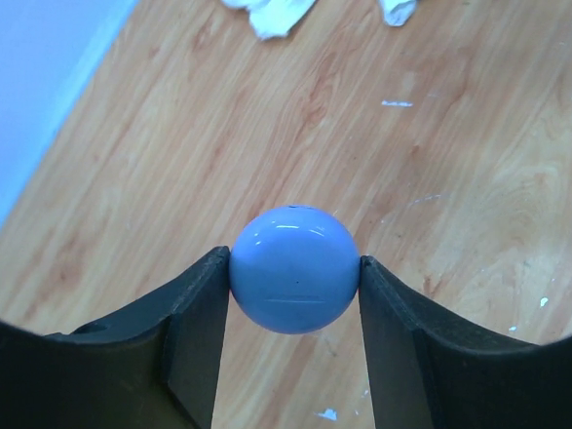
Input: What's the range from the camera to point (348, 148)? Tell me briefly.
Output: Depth: 32.9 centimeters.
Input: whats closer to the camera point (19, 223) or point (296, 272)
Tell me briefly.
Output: Looks like point (296, 272).
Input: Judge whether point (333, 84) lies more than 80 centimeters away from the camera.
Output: No
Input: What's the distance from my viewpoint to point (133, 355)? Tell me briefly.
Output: Point (133, 355) sits about 6.2 centimeters away.
